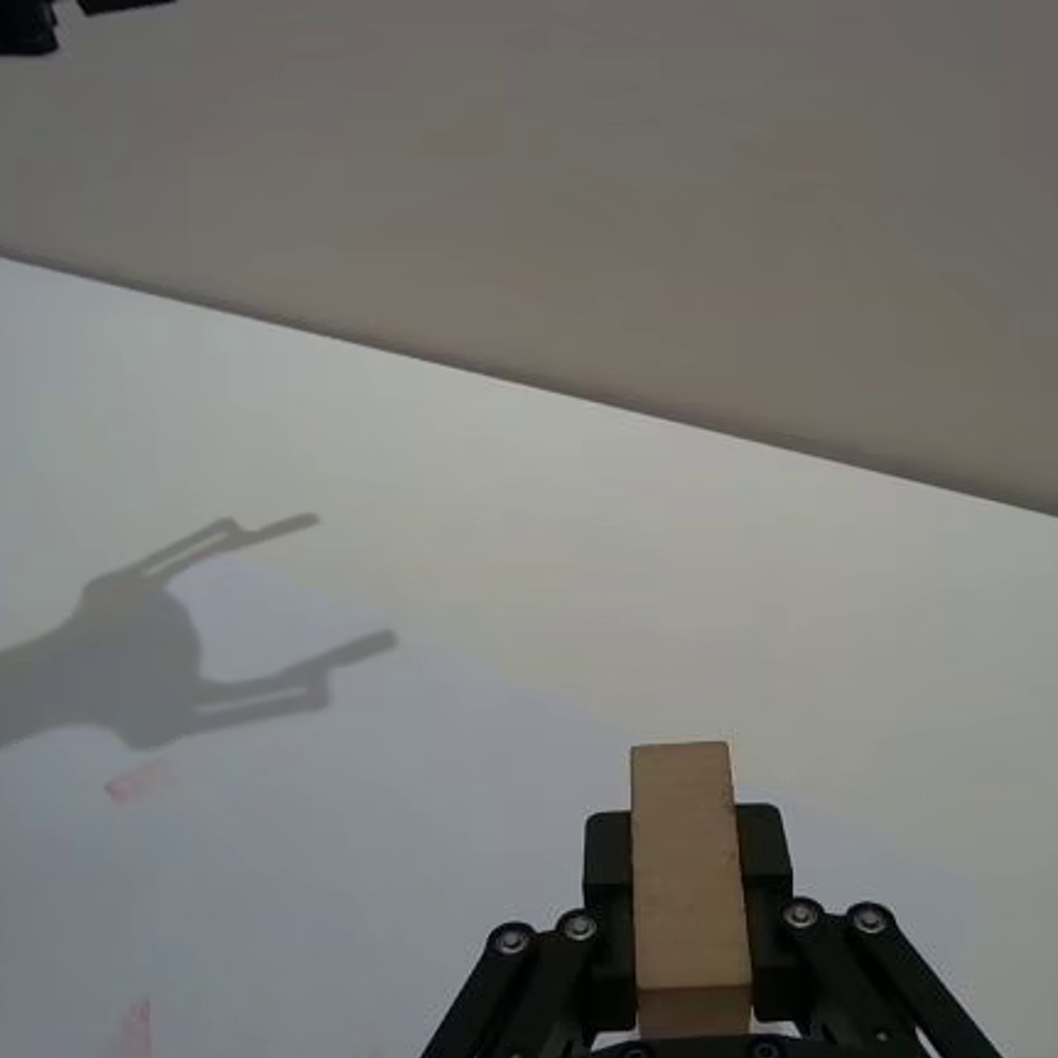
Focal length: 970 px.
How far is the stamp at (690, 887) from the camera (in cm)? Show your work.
Physical span ≈ 1.7 cm
Edges: (634, 890), (742, 886)
Span in the image = √((742 - 634)² + (890 - 886)²) = 108 px
Depth = focal length · physical span / span in the image = 970 · 1.7 / 108 = 15.3 cm
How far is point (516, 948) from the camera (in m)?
0.141
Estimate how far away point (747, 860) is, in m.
0.151
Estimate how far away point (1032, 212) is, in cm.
33.6
